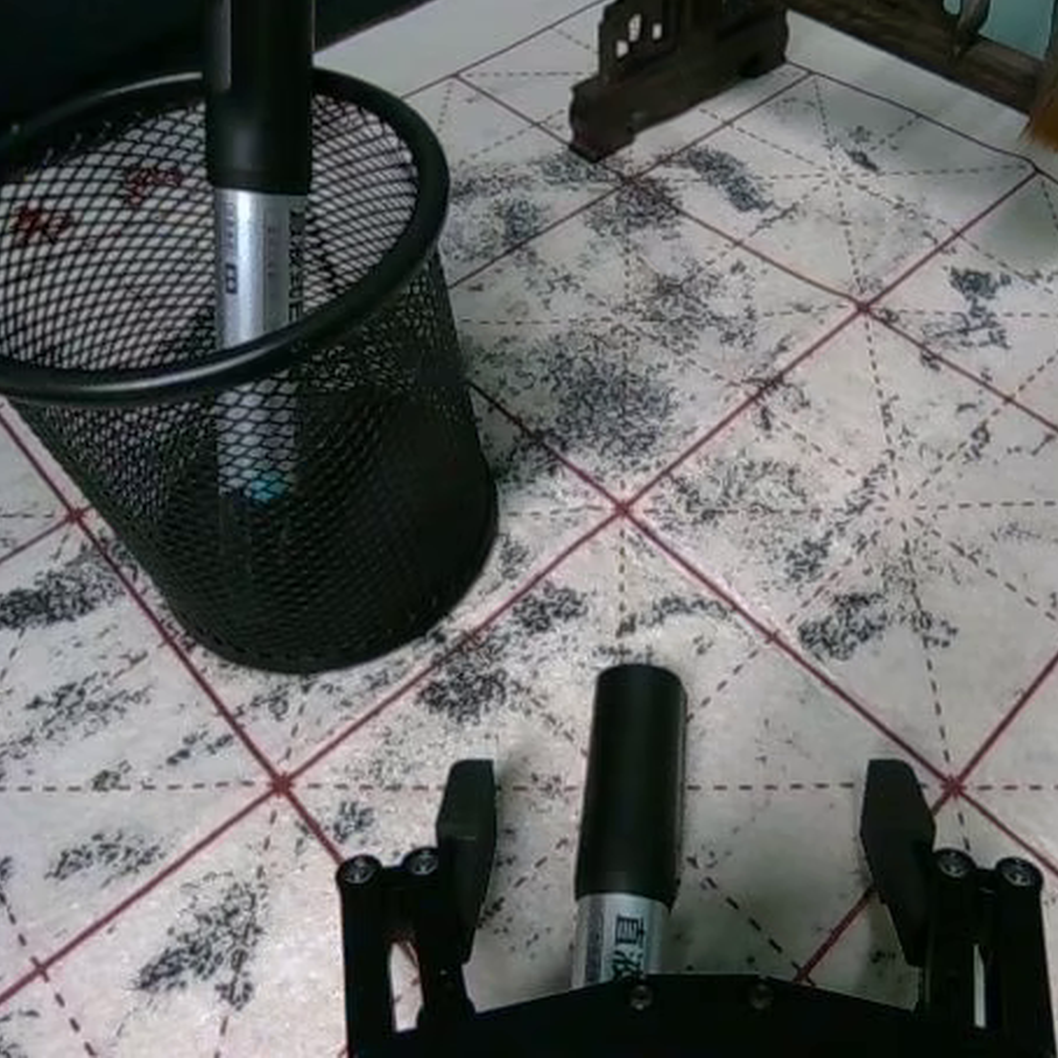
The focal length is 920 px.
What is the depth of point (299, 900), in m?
0.177
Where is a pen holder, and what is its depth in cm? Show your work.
Position in the image: (61, 259)
Edges: (152, 82), (237, 660)
Size in the image = sqrt((237 - 152)^2 + (660 - 82)^2) = 584 px
True size ≈ 12.0 cm
Distance = focal length * true size / size in the image = 920 * 12.0 / 584 = 18.9 cm
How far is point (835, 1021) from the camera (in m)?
0.101
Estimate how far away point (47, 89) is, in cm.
34.9
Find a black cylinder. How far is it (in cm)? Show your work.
Position in the image: (635, 765)
Edges: (625, 893), (646, 665)
Size in the image = sqrt((646 - 625)^2 + (893 - 665)^2) = 229 px
True size ≈ 4.4 cm
Distance = focal length * true size / size in the image = 920 * 4.4 / 229 = 17.7 cm
